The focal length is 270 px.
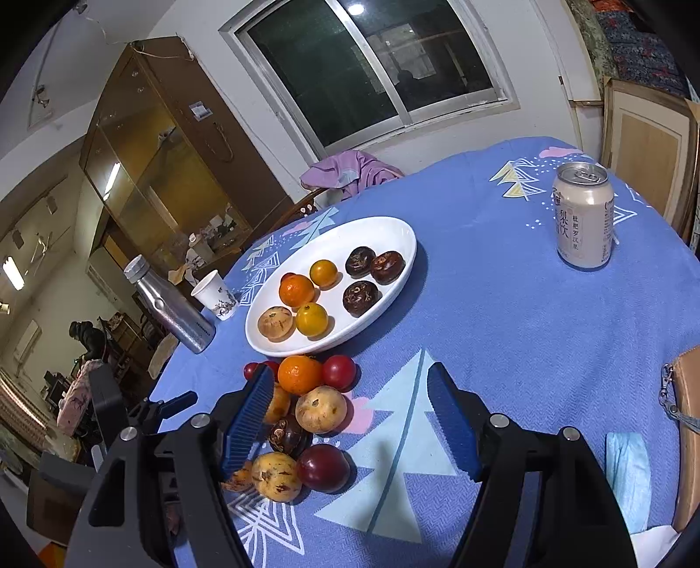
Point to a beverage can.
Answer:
[583,216]

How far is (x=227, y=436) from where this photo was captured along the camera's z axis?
0.07 meters

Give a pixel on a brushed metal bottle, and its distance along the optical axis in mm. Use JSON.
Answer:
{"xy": [169, 306], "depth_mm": 405}

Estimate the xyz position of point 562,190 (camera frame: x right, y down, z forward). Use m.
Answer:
(0.180, -0.092, 0.164)

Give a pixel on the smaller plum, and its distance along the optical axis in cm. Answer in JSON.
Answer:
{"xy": [324, 467], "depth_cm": 16.2}

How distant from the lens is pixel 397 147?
119.5 centimetres

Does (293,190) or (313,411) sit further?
(293,190)

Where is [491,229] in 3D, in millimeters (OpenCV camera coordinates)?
(175, -86, 299)

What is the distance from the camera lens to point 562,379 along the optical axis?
144mm

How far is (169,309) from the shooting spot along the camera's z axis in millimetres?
406

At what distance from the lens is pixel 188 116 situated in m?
0.90

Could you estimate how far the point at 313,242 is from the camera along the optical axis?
45.2cm

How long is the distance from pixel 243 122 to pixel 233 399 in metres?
1.64

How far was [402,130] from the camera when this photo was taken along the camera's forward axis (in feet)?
3.89

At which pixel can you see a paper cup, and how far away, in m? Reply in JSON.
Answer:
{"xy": [214, 295], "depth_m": 0.465}

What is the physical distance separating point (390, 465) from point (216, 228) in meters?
1.82

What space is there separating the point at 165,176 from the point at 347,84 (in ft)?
3.68

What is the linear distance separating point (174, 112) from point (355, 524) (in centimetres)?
149.7

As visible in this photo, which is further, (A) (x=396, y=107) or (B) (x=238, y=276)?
(A) (x=396, y=107)

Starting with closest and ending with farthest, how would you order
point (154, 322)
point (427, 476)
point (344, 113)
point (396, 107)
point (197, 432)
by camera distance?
point (197, 432) < point (427, 476) < point (396, 107) < point (344, 113) < point (154, 322)

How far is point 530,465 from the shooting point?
60mm
